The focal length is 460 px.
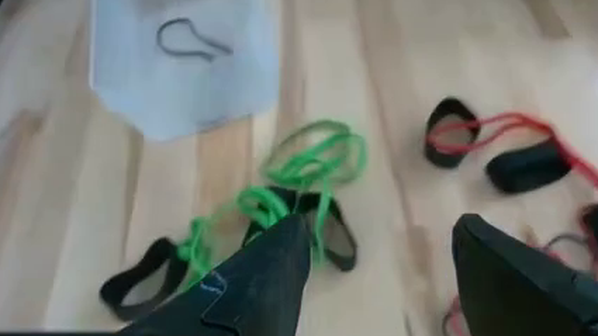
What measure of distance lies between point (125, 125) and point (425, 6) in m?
0.27

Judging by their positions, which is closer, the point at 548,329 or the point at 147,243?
the point at 548,329

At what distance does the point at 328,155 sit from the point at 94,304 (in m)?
0.18

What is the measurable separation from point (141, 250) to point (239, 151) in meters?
0.10

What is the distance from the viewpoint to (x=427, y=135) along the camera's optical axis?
0.992 ft

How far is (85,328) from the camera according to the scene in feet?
0.96

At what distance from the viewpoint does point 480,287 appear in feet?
0.28

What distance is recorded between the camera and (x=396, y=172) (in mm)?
309

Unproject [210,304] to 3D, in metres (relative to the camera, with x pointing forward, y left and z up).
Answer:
(0.066, 0.012, -0.019)

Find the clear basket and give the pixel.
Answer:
(179, 51)

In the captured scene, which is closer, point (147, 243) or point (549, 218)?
point (549, 218)

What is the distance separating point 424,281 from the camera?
266 mm

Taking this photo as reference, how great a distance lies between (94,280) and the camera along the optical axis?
308 mm

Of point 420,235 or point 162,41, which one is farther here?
point 162,41

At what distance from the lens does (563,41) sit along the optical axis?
344 mm

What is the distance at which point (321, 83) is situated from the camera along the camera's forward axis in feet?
1.20

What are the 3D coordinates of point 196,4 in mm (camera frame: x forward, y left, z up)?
(448, 97, 157)

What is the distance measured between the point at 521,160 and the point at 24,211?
348 millimetres
